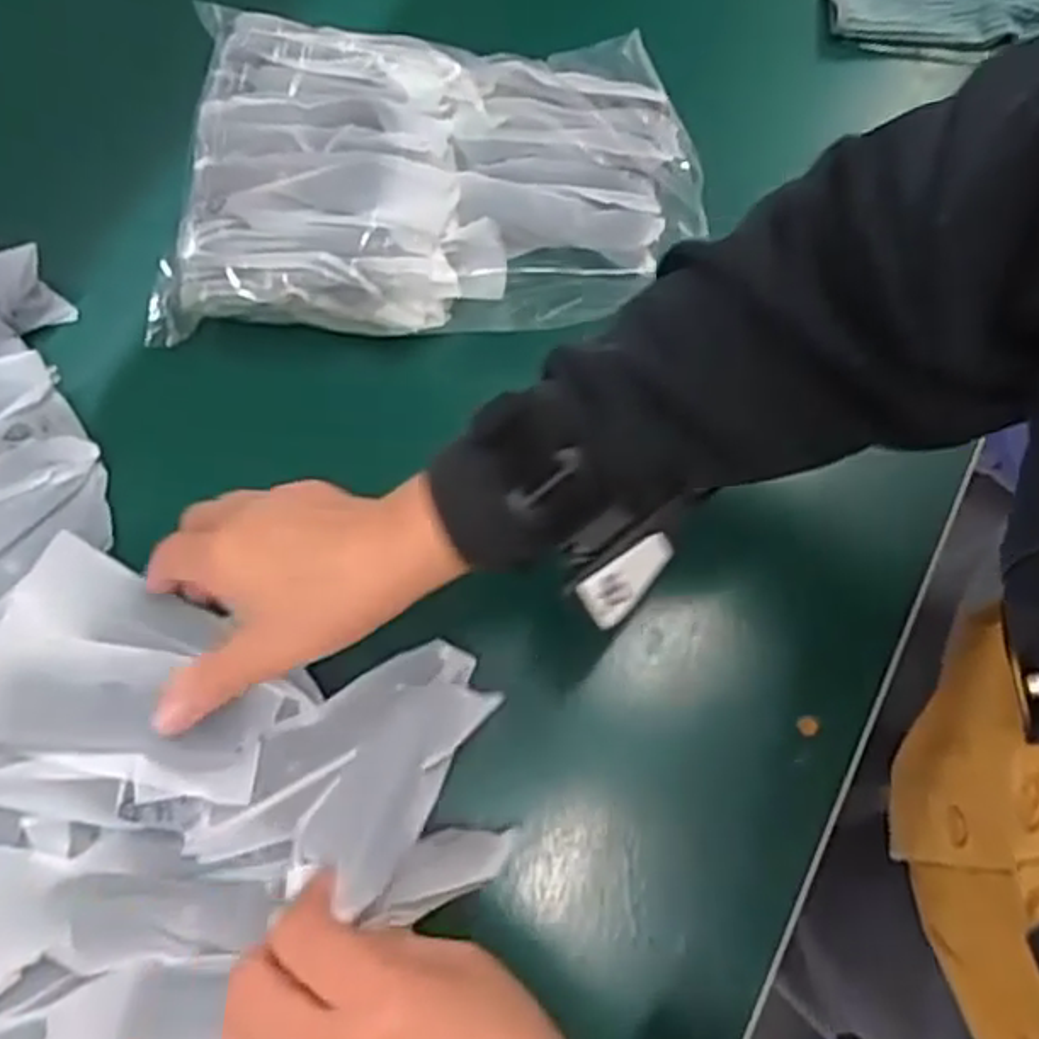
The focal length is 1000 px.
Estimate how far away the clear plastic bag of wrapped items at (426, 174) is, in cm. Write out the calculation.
Opposite edges: (190, 174), (705, 214)
Actual size ≈ 30.5 cm
Size in the image = √((705 − 190)² + (214 − 174)²) = 517 px
Distance from the camera = focal length × actual size / size in the image = 1000 × 30.5 / 517 = 59.0 cm
